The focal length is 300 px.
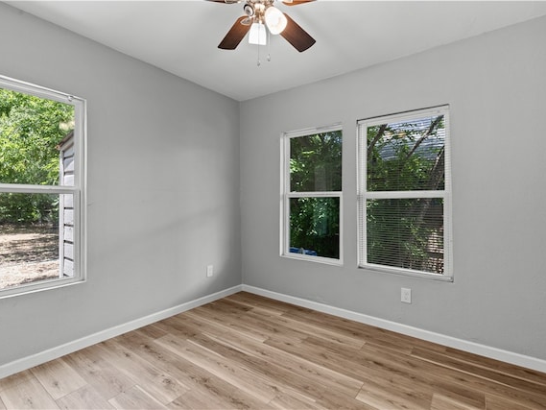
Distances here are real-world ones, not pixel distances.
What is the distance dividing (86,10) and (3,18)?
1.75 ft

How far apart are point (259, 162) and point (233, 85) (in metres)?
0.94

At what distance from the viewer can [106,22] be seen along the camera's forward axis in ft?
7.35

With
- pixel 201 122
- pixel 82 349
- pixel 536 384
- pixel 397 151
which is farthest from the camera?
pixel 201 122

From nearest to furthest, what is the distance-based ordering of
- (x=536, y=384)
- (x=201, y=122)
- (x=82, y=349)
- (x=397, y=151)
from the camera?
(x=536, y=384)
(x=82, y=349)
(x=397, y=151)
(x=201, y=122)

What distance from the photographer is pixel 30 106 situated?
7.12ft

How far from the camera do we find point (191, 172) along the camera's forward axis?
329 centimetres

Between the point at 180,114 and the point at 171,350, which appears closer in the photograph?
the point at 171,350

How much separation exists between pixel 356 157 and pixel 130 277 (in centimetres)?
244

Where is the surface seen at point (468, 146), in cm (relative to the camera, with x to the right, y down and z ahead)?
(156, -47, 240)

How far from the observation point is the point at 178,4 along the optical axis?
2.04 meters

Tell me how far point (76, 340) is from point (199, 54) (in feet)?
8.55

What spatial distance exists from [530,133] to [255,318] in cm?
275

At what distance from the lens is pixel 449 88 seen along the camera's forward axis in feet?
8.15

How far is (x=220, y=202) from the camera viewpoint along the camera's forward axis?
12.0ft

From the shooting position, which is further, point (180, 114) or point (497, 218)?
point (180, 114)

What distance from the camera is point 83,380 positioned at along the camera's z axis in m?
1.97

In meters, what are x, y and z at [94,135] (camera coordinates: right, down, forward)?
(-1.48, -0.57, 2.47)

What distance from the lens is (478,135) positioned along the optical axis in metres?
2.36

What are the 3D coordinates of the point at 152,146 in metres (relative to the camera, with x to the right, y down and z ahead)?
(-1.17, -0.57, 2.89)

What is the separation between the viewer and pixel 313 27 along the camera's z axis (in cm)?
229

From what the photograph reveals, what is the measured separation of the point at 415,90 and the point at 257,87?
1690 millimetres

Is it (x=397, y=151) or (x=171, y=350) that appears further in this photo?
(x=397, y=151)
